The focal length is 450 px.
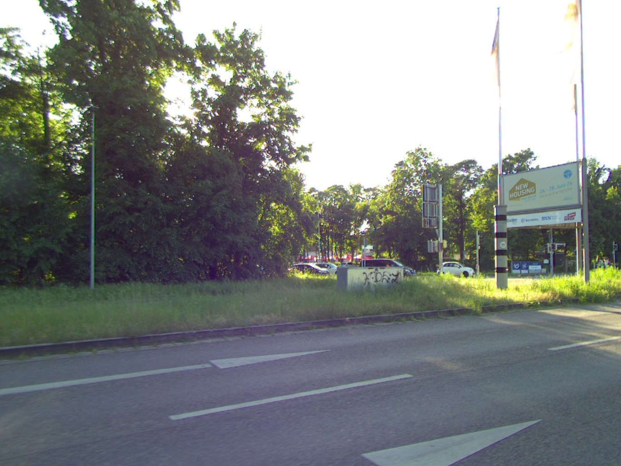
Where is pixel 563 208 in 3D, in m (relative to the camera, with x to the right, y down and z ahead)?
(9.12, -0.83, 16.44)

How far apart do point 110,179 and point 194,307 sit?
1824 centimetres

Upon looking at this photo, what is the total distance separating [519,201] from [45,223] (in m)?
22.7

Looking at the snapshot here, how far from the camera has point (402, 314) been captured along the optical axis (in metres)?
10.2

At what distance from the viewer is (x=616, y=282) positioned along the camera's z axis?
16.3 metres

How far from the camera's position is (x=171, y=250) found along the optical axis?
2418 cm

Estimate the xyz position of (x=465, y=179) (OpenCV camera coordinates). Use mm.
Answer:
(27212, -9018, 79703)

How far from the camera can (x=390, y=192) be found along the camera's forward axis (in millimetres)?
65445

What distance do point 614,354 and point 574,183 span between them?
1117 centimetres

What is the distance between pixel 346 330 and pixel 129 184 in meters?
20.6

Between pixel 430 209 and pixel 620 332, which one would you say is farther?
pixel 430 209

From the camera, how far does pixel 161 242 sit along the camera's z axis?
23.9 metres

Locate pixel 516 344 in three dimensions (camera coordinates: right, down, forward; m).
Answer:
(3.36, 1.75, 7.36)

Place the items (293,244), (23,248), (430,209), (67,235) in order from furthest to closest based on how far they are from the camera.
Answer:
1. (430,209)
2. (293,244)
3. (67,235)
4. (23,248)

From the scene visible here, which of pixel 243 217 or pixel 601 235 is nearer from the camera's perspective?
pixel 243 217

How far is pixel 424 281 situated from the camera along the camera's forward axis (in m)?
13.7

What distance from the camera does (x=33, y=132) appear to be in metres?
32.8

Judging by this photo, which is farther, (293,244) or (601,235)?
(601,235)

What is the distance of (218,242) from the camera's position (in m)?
25.9

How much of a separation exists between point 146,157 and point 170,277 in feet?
20.8

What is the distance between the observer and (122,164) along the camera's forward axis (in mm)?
22664

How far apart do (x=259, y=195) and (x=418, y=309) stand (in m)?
23.3

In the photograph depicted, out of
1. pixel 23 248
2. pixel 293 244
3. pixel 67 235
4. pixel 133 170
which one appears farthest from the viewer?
pixel 293 244
